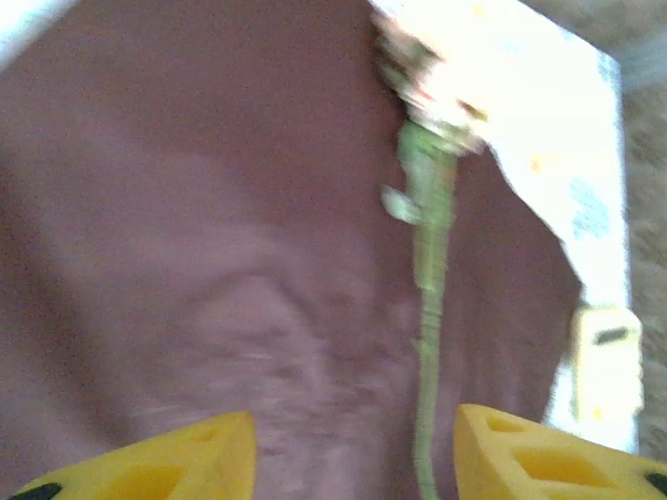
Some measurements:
Query: What's the depth of the spot at pixel (164, 66) in this frame (cm)? Round it.
Result: 26 centimetres
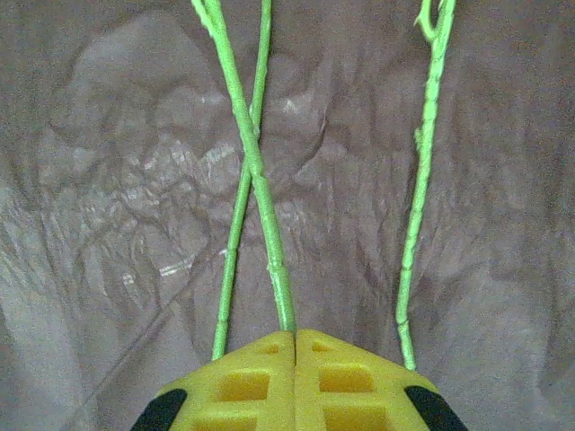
Query: What's the depth of the spot at pixel (159, 271) in this frame (cm)? Round it.
Result: 18 centimetres
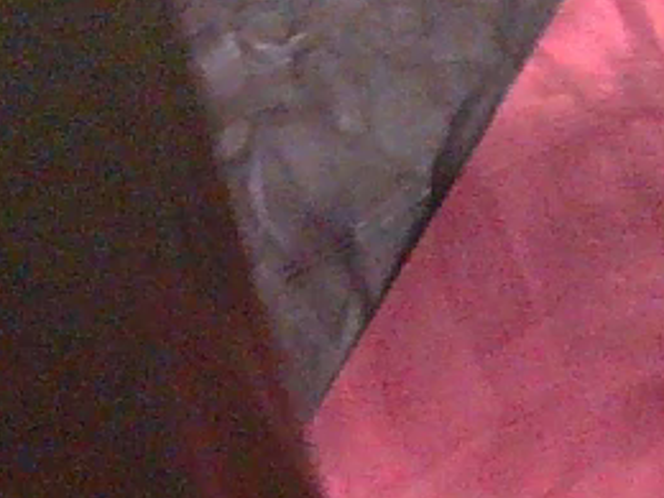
Query: What's the depth of the spot at pixel (238, 277) in this frame (cm)? Round it.
Result: 19 centimetres
